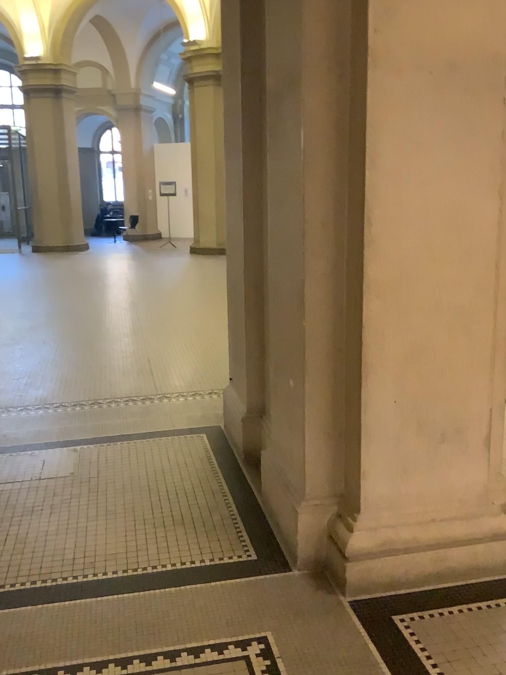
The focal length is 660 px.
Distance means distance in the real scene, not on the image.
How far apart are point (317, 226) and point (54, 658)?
1777mm

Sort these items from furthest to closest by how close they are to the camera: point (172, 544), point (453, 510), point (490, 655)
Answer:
point (172, 544)
point (453, 510)
point (490, 655)

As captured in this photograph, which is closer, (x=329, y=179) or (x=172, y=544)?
(x=329, y=179)

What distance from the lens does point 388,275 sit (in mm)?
2397

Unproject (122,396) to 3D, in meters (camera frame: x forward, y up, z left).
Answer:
(4.83, -0.43, 0.96)

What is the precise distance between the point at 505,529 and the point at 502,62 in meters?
1.79

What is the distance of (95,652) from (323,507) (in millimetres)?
1015

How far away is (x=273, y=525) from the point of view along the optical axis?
3.05 metres

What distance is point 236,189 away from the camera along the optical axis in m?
3.53

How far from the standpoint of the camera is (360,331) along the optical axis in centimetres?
245

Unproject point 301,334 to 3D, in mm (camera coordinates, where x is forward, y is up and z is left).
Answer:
(2687, 13, -199)

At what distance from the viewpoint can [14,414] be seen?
14.7 ft

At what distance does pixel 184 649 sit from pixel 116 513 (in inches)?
40.7

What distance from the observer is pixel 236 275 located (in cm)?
369

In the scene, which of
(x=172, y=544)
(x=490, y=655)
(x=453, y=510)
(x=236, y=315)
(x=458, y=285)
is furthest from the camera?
(x=236, y=315)

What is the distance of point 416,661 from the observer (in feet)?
7.20

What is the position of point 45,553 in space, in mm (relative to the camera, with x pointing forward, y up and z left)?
(2819, -921, 885)

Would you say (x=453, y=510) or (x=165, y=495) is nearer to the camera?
(x=453, y=510)

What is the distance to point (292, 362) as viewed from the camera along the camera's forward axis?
9.25 feet

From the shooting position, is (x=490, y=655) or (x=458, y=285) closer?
(x=490, y=655)

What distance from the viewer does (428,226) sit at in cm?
239

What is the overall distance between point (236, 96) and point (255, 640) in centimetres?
257

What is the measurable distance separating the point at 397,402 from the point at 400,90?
3.72 feet
